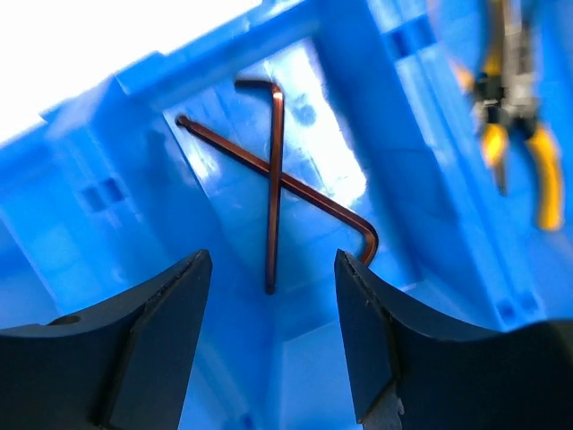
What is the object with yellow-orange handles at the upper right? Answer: It looks like a pair of pliers.
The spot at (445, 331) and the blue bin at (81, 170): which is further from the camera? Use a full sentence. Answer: Of the spot at (445, 331) and the blue bin at (81, 170), the one farther from the camera is the blue bin at (81, 170).
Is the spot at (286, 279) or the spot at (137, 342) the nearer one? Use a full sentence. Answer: Weighing the spot at (286, 279) against the spot at (137, 342) for camera distance, the nearer is the spot at (137, 342).
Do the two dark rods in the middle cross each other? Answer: Yes, they cross.
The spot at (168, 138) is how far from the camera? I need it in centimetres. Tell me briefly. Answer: The depth of the spot at (168, 138) is 25.0 cm.
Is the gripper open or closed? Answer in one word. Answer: Open
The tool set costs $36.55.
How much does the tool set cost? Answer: $36.55
